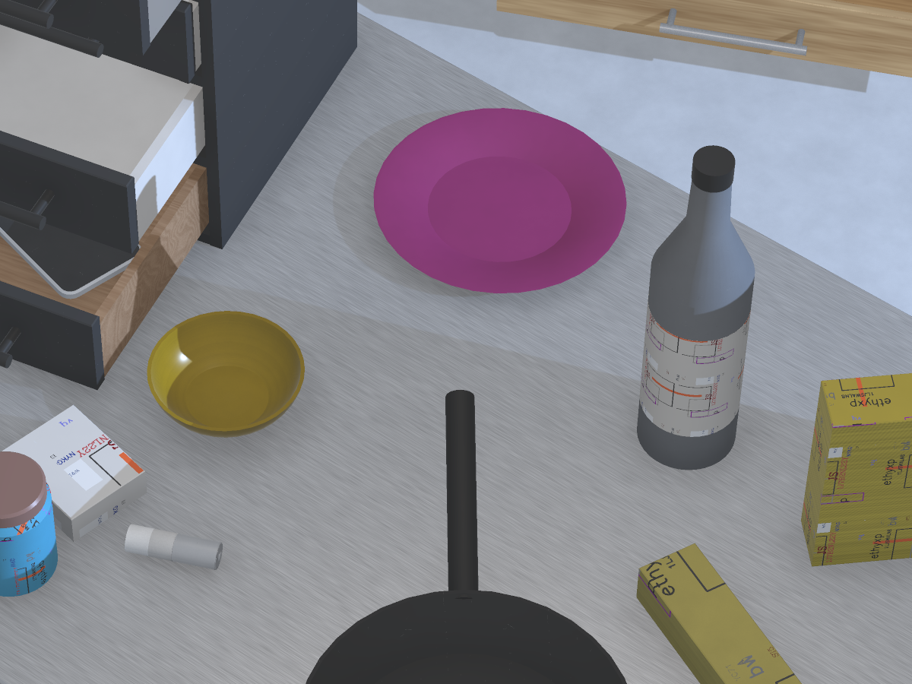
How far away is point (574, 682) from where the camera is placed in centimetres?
263.9

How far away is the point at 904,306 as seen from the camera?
4.101m

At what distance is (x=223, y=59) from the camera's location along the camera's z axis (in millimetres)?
2784

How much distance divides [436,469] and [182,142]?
318 millimetres

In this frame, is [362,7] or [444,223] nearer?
[444,223]

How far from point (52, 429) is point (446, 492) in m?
0.301

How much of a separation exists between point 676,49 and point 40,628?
6.099ft

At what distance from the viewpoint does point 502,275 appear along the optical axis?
2.898 m

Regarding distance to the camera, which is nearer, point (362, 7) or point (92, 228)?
point (92, 228)

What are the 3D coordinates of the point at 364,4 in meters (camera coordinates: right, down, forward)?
(-0.110, -0.405, 4.401)

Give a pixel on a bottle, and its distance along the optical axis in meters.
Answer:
(697, 326), 2.662 meters

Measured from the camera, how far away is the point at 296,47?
115.46 inches

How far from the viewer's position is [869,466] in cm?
264.4

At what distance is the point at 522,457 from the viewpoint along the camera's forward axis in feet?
9.161

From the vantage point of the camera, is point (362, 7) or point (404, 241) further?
point (362, 7)

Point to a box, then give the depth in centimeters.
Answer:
[82,471], 274.1 centimeters

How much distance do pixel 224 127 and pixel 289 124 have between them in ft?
0.495

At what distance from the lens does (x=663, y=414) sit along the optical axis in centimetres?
274.8

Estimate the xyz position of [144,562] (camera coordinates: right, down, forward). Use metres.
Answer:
(-0.231, 0.164, 2.721)
